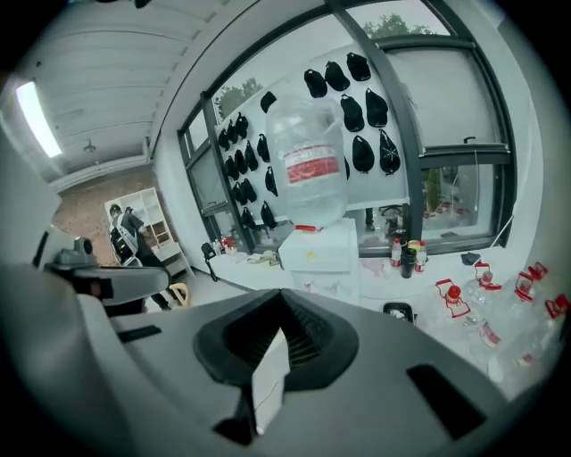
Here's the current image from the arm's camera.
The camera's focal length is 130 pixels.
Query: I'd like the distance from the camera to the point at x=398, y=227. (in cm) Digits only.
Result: 89.5
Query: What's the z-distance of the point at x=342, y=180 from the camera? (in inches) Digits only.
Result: 18.1
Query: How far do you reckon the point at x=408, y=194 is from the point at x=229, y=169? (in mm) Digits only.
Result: 1607
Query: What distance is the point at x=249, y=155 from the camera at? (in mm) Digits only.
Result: 1197
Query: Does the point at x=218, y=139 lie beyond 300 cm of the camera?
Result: No.
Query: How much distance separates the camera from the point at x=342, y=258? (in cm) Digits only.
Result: 43.1
